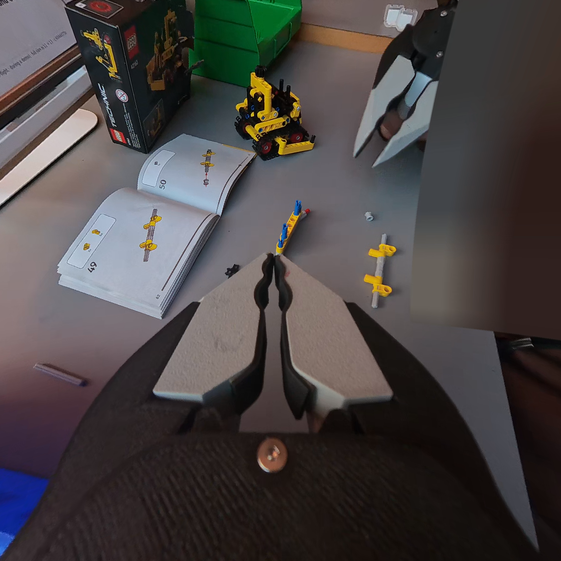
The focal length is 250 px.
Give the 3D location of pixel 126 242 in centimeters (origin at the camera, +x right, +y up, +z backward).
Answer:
(-14.0, 3.5, -22.5)

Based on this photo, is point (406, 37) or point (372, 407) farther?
point (406, 37)

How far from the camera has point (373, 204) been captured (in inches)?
11.58

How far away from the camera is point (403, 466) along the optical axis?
4.9cm

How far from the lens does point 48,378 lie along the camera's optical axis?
0.181m

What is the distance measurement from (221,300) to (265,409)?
0.124 meters

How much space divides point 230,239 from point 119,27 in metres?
0.195

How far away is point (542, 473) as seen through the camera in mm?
192

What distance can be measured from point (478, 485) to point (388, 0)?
2.859 ft

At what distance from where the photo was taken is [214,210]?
0.877 ft

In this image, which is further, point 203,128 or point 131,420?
point 203,128

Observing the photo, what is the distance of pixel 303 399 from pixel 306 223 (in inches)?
8.81

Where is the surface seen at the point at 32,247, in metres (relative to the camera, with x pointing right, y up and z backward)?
(-0.235, 0.031, -0.232)

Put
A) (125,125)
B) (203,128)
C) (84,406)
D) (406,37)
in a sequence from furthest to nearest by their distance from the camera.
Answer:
(203,128), (125,125), (406,37), (84,406)

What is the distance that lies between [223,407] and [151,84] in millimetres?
349

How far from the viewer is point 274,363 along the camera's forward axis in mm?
200

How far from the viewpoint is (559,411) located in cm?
20.3

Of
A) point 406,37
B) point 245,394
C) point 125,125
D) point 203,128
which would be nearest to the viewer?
point 245,394

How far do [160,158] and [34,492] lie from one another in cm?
28.9

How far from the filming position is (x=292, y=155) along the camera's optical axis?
12.86 inches

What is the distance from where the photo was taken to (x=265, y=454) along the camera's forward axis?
52mm

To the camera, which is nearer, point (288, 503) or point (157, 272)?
point (288, 503)

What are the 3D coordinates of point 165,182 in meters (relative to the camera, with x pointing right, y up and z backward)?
(-0.126, 0.106, -0.268)
